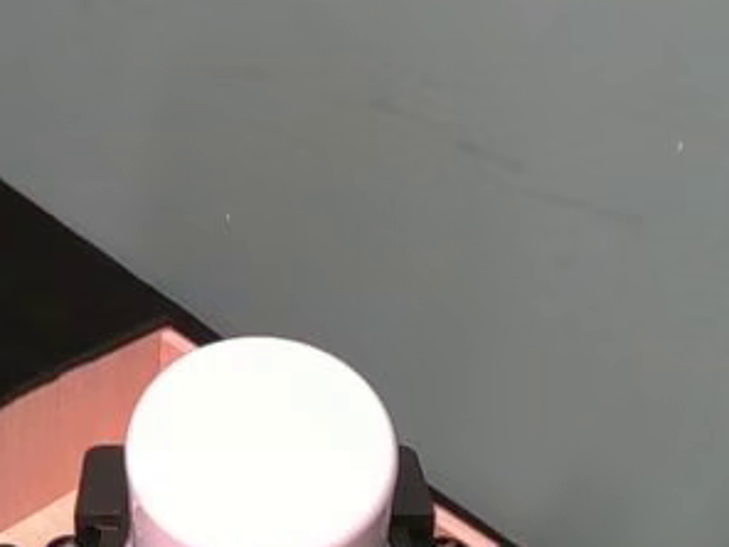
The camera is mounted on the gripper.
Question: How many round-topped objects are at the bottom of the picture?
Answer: There is one round-topped object at the bottom.

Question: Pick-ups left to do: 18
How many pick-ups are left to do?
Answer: 18 pick-ups

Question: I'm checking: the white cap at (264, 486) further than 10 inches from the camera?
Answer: no

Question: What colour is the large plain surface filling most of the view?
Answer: The large plain surface is grey.

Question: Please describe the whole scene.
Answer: A smooth white object with a rounded top is at the bottom of the view, with dark parts on either side of it. Behind it is a plain grey surface with a few faint marks, and at the left there is a black area above a pinkish, box-like corner.

